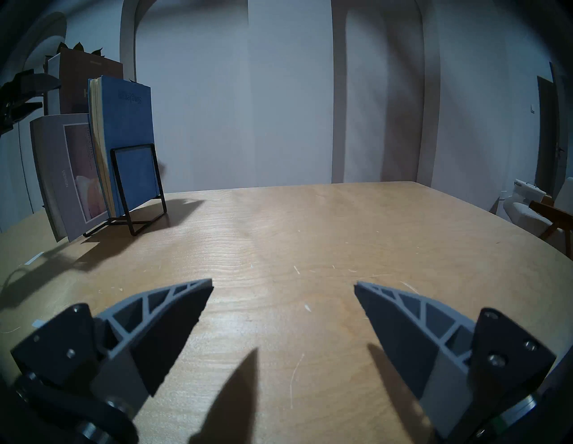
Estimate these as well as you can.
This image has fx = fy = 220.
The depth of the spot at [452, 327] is six centimetres.
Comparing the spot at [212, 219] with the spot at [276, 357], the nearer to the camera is the spot at [276, 357].
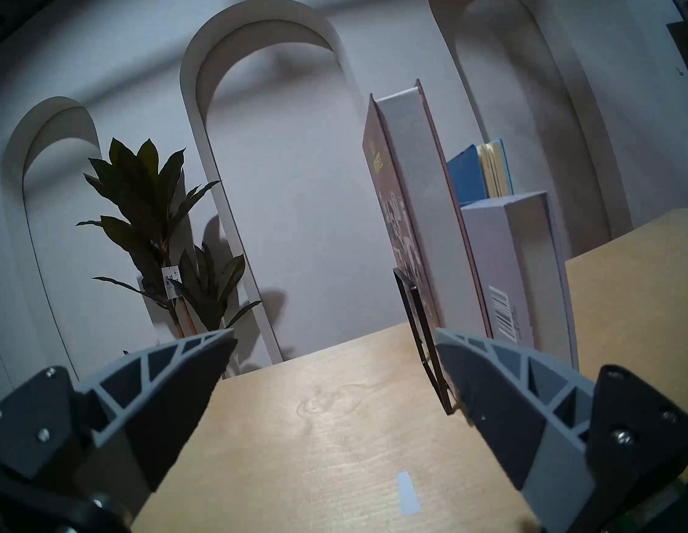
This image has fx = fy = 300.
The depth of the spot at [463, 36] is one hundred forty-eight centimetres.
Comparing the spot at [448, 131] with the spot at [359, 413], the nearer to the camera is the spot at [359, 413].
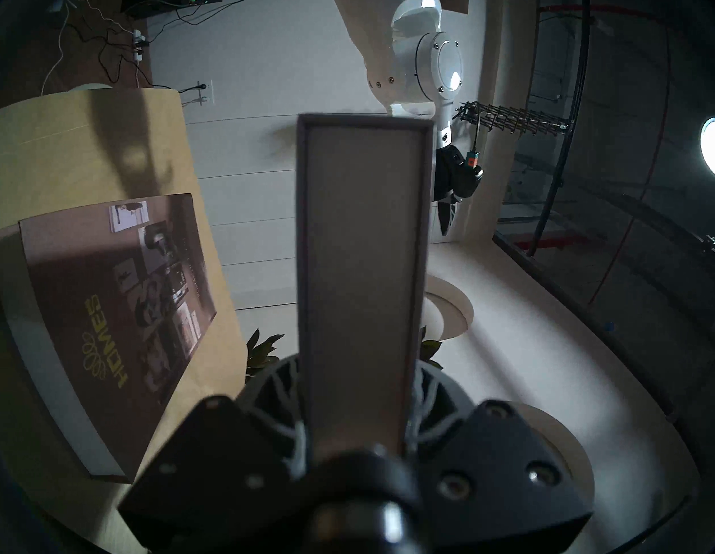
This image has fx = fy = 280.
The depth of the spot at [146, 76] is one hundred fifty-one centimetres.
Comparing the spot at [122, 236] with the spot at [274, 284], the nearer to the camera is the spot at [122, 236].
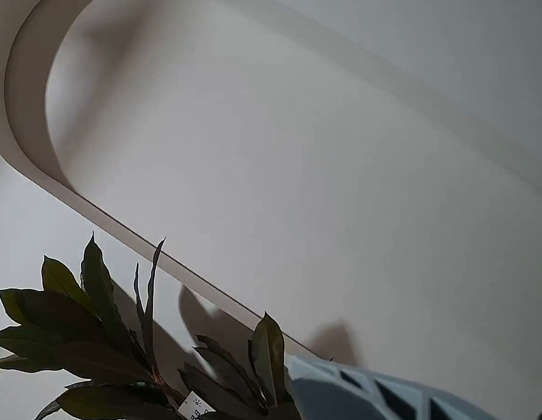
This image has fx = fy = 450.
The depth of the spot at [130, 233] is one hundred forty centimetres.
